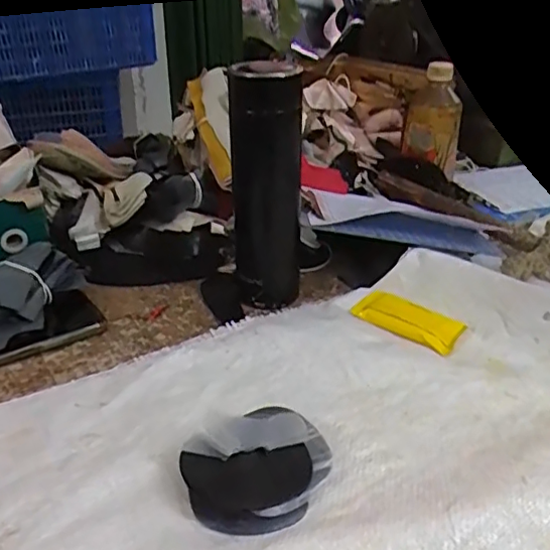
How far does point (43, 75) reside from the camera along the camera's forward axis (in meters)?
2.370

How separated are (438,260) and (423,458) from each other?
243mm

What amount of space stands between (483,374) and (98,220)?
1.500 ft

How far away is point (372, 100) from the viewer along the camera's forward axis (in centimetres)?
84.9

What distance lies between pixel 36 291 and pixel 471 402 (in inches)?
15.48

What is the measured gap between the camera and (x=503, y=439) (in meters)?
0.429

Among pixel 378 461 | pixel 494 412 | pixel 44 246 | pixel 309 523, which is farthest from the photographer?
pixel 44 246

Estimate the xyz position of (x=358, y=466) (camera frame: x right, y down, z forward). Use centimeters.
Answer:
(5.8, 13.4, 41.0)

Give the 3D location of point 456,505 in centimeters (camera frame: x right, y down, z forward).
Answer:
(11.3, 14.4, 36.7)

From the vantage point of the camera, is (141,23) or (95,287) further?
(141,23)

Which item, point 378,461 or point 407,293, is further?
point 407,293

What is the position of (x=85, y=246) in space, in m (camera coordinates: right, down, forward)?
(-0.208, -0.031, 0.645)

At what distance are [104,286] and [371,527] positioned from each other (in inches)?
14.82

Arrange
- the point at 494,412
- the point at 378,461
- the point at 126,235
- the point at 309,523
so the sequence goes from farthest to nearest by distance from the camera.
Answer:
1. the point at 126,235
2. the point at 494,412
3. the point at 378,461
4. the point at 309,523

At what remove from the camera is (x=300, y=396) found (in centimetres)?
47.4

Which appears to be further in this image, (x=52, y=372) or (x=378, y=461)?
(x=52, y=372)

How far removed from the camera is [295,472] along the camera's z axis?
38.4 centimetres

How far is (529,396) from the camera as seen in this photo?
47.8 cm

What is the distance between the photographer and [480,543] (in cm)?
34.8

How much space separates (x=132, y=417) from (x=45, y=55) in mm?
2290

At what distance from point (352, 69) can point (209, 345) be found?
65.7 cm

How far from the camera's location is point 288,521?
0.366 meters

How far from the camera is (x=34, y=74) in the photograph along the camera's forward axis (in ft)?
7.487
